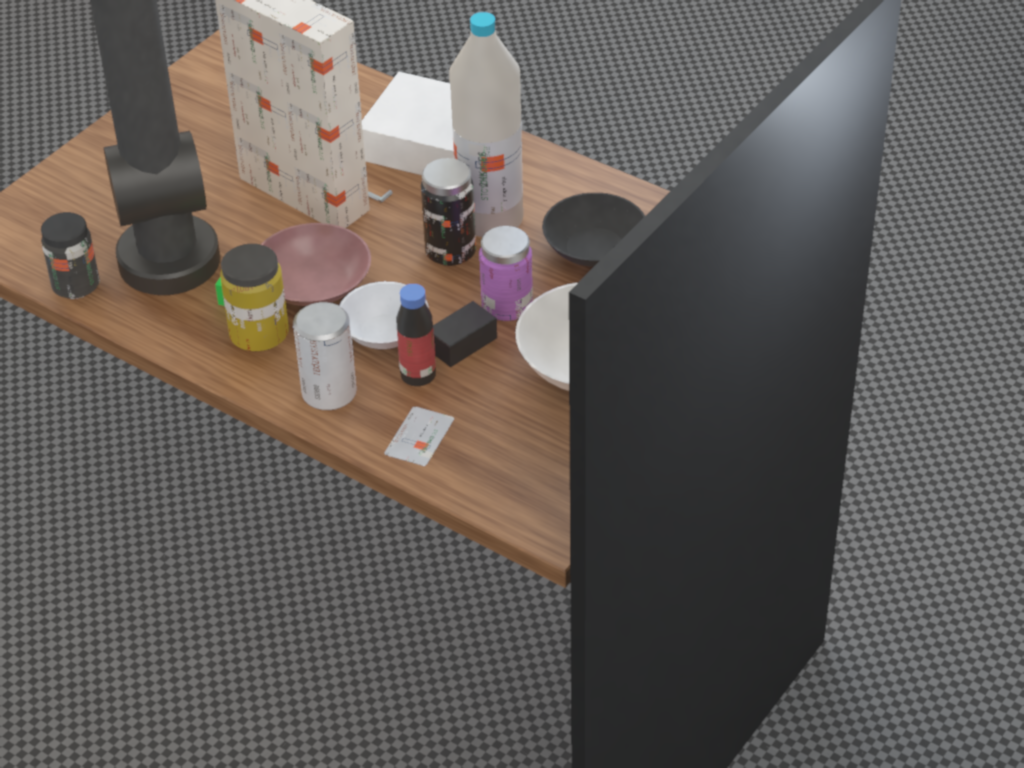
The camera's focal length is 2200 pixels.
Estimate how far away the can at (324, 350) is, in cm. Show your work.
True size ≈ 13.2 cm
Opposite edges: (319, 303), (332, 409)
Size in the image = √((332 - 319)² + (409 - 303)²) = 107 px
Distance from the camera = focal length · true size / size in the image = 2200 · 13.2 / 107 = 271.4 cm
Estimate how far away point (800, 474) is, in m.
2.915
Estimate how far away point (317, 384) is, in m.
2.614
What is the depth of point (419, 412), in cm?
264.0
